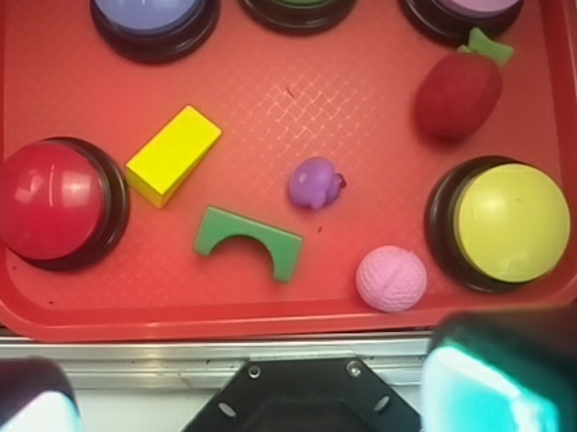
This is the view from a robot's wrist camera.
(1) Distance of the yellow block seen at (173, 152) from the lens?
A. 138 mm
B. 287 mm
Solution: B.
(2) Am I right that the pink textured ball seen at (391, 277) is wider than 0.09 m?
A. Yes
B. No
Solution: B.
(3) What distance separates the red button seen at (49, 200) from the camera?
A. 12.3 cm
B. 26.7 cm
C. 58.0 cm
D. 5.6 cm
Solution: B.
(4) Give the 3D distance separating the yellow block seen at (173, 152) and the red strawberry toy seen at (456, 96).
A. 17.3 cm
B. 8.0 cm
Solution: A.
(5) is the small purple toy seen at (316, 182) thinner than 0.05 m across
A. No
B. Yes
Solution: B.
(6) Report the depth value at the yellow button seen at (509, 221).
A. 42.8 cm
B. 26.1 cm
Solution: B.
